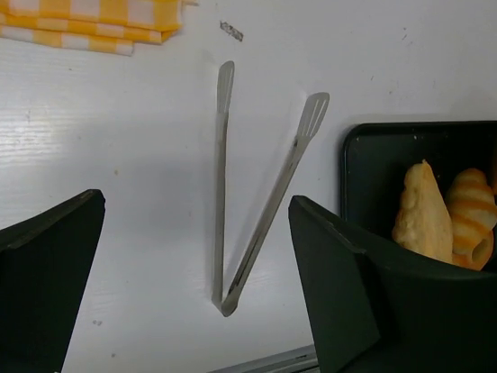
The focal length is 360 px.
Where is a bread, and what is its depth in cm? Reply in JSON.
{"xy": [421, 231], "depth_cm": 44.0}
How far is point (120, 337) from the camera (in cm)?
36.2
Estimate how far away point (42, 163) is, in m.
0.33
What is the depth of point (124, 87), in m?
0.35
